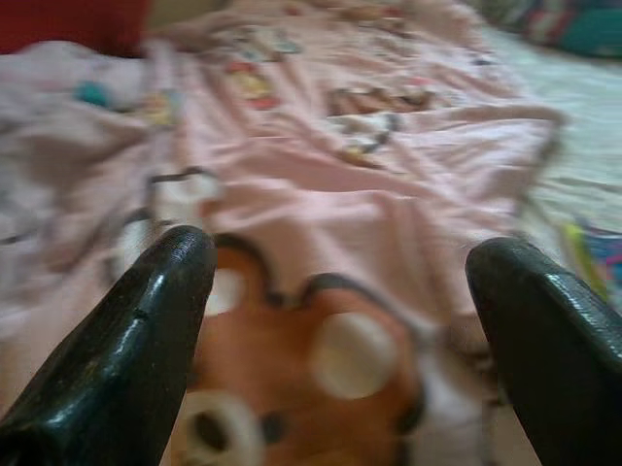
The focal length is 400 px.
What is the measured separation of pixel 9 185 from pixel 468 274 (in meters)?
0.300

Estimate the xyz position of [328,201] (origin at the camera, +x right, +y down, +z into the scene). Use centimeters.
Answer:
(1.2, -2.3, 27.7)

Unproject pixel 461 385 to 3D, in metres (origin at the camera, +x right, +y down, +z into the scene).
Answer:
(0.081, 0.082, 0.209)

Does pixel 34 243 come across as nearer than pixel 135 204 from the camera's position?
Yes

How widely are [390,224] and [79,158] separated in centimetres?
23.7

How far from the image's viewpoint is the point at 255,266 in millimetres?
245

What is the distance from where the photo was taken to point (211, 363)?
21.2 cm

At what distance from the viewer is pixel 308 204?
10.68 inches

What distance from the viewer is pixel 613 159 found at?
0.554 m

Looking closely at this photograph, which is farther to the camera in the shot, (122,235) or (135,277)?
(122,235)

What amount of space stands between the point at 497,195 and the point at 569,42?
2.832 ft

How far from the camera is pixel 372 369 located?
0.197m

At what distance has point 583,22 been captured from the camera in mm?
935

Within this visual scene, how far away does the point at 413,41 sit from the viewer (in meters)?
0.854

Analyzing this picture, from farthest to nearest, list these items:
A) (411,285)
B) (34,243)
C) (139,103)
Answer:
(139,103), (34,243), (411,285)

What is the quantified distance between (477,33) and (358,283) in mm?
889

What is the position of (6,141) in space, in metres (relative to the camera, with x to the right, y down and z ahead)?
(-0.217, -0.066, 0.276)

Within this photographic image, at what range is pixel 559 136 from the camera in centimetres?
59.5

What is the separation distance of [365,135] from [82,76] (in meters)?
0.290

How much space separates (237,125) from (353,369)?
0.328 meters

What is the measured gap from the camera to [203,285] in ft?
0.310

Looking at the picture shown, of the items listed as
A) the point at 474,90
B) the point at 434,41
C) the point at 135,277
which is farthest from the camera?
the point at 434,41

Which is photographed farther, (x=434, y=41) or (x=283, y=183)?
(x=434, y=41)
